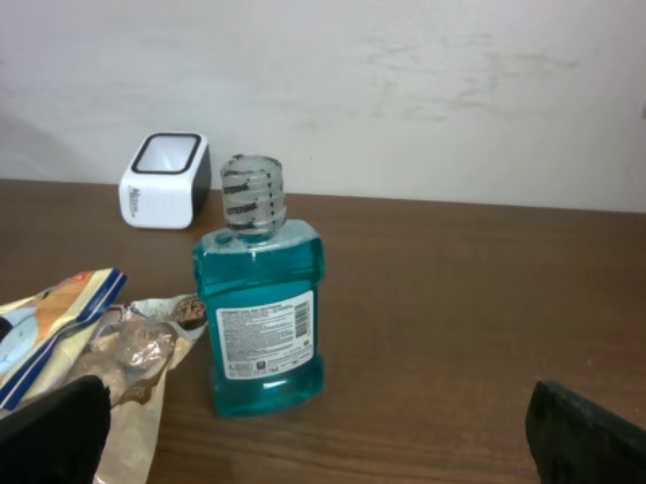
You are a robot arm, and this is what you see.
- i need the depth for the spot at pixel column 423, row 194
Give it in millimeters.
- Around 625 millimeters
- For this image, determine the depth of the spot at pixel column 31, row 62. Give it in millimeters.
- Around 595 millimeters
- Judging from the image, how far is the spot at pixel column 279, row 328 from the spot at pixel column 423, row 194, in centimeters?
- Around 42.2 centimeters
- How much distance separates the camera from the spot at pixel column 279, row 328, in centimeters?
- Around 25.6 centimeters
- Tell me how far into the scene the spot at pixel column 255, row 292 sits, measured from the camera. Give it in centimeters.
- Around 24.1 centimeters
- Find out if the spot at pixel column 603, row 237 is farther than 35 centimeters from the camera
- Yes
